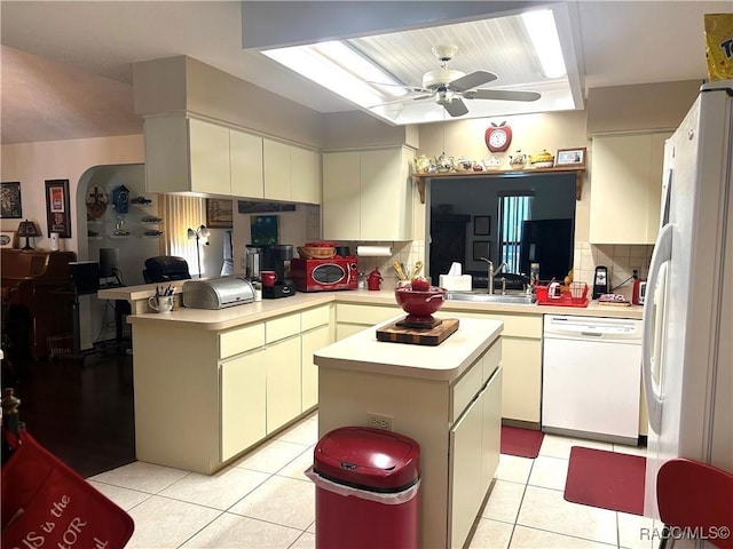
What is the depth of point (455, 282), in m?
4.371
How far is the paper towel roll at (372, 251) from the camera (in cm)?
469.1
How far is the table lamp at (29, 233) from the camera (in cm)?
615.2
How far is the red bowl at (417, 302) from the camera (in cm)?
243.9
